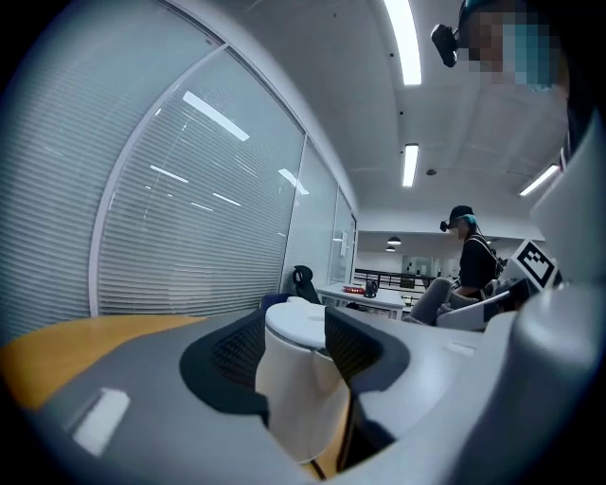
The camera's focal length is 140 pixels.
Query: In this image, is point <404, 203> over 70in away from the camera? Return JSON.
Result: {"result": true}
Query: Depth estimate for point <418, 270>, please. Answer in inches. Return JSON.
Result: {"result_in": 179.1}
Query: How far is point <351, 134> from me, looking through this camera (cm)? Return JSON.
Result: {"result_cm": 237.4}
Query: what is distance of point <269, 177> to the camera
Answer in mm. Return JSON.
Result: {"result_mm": 962}
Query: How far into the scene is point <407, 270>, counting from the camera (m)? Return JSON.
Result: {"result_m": 4.759}
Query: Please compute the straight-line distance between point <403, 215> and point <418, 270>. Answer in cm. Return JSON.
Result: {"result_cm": 244.9}
